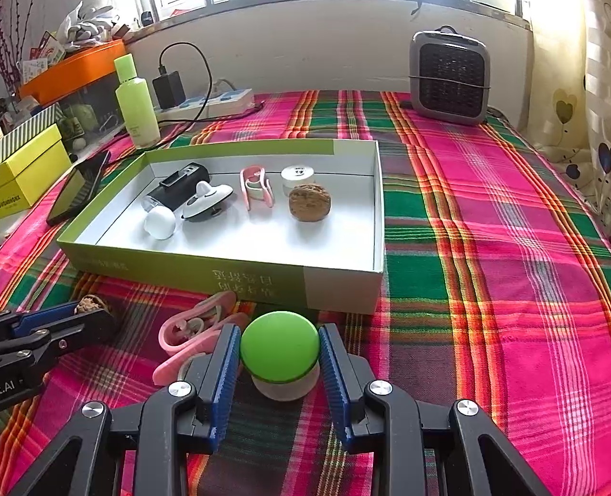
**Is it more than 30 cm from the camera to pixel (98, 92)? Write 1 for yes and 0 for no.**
1

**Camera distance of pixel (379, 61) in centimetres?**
51.0 cm

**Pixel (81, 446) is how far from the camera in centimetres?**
4.5 cm

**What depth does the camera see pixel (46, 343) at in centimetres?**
9.4 cm

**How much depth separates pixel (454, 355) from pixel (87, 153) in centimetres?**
32.0 cm

